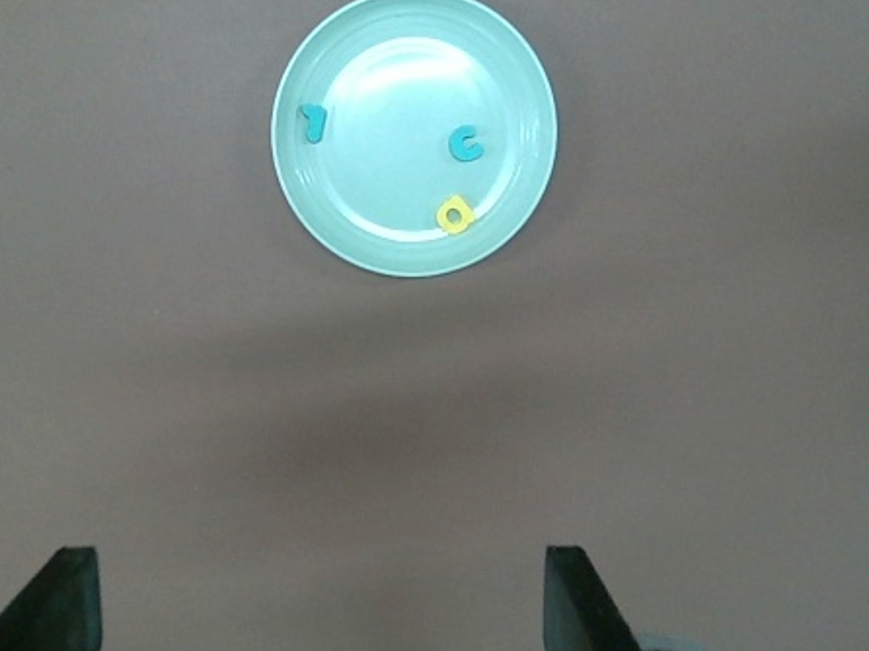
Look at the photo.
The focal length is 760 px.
Question: Depth estimate for the green plate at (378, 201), please. No need to be exact. Answer in a sentence.
Answer: I'd say 55 centimeters.

Question: Which horizontal and vertical shift centers the end effector on the green plate? No need to be exact. Tell me briefly.
Answer: Roughly 1 centimeter to the right and 8 centimeters up.

